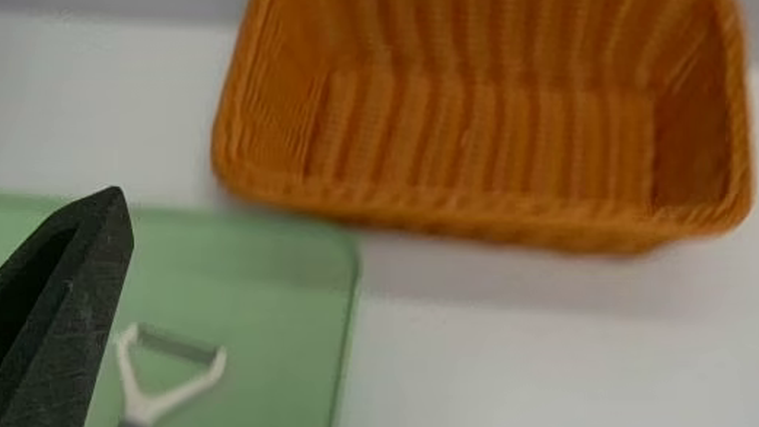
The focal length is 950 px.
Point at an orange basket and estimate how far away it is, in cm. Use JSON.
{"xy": [480, 96], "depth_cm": 63.0}
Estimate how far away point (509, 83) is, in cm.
63.5
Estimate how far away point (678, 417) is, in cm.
52.7
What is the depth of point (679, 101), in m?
0.592
